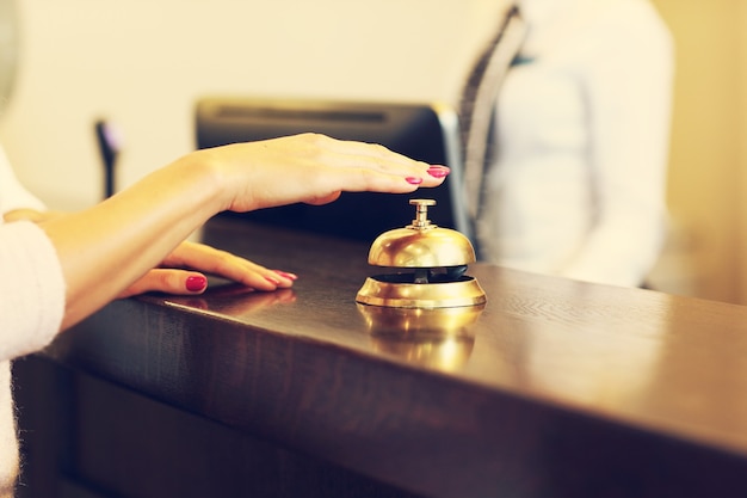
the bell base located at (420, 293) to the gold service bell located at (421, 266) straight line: 19 millimetres
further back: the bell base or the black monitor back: the black monitor back
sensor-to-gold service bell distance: 1037 millimetres
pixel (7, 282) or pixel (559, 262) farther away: pixel (559, 262)
